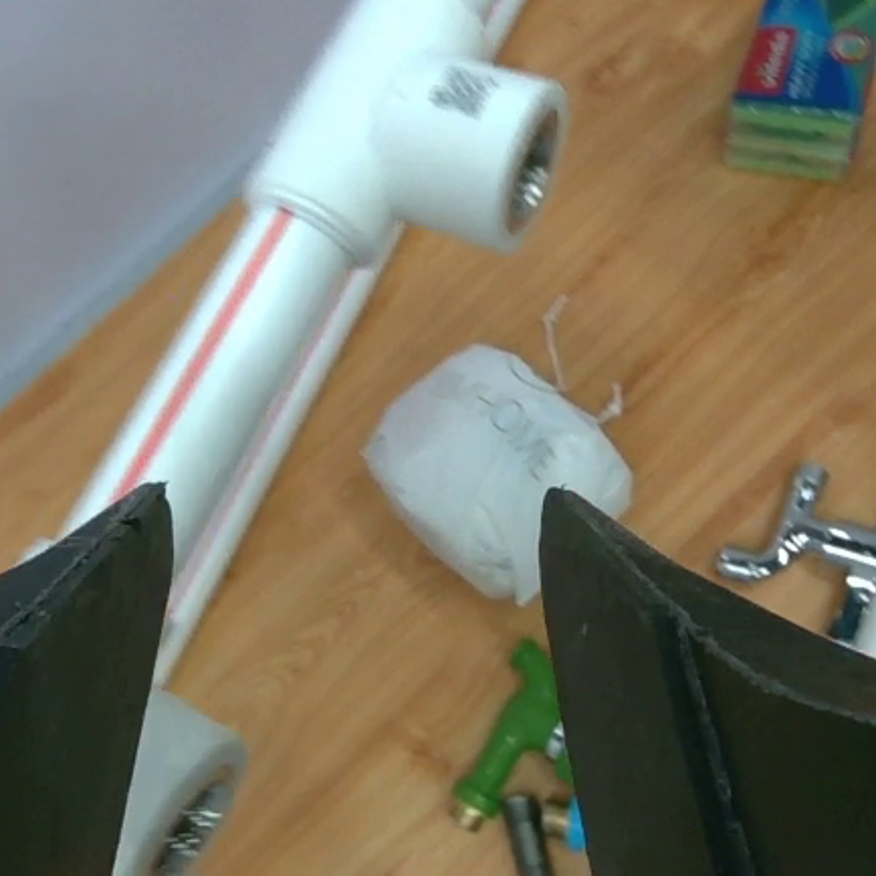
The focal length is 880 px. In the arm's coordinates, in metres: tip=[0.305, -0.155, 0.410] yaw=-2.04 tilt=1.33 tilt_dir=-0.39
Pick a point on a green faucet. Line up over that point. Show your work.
Green faucet: at (527, 723)
Going straight down, the gripper lands at: (577, 709)
Gap right in the picture ≈ -0.026 m
Gap up in the picture ≈ -0.009 m
Picture right, in the arm's axes = (cos(yaw), sin(yaw)) = (cos(-2.04), sin(-2.04)) = (-0.452, -0.892)
Picture up, in the arm's axes = (-sin(yaw), cos(yaw)) = (0.892, -0.452)
Move = gap right · picture right + gap up · picture up = -0.026 · (-0.452, -0.892) + (-0.009) · (0.892, -0.452) = (0.004, 0.027) m
Goal = tip + move = (0.305, -0.155) + (0.004, 0.027) = (0.309, -0.128) m
Distance to move = √(0.004² + 0.027²) = 0.027 m
Lined up to begin with (within 0.02 m)? 0.027 ≥ 0.02, so no
